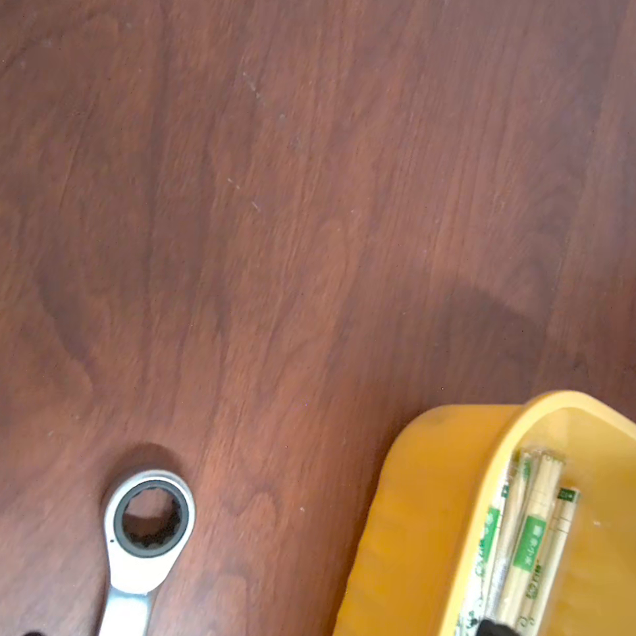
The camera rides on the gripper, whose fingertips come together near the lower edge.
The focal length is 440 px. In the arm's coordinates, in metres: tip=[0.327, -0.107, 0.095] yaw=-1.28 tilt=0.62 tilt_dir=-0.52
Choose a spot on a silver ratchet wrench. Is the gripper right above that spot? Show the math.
Silver ratchet wrench: at (133, 552)
Going straight down, the gripper lands at: (182, 525)
Gap right in the image ≈ -0.018 m
Gap up in the image ≈ -0.006 m
Image right, in the arm's axes = (cos(yaw), sin(yaw)) = (cos(-1.28), sin(-1.28)) = (0.287, -0.958)
Image up, in the arm's axes = (-sin(yaw), cos(yaw)) = (0.958, 0.287)
Move = gap right · image right + gap up · image up = -0.018 · (0.287, -0.958) + (-0.006) · (0.958, 0.287) = (-0.011, 0.016) m
Target = tip + move = (0.327, -0.107) + (-0.011, 0.016) = (0.316, -0.091) m
Distance to move = √((-0.011)² + 0.016²) = 0.019 m
Lined up (within 0.02 m)? 0.019 < 0.02, so yes
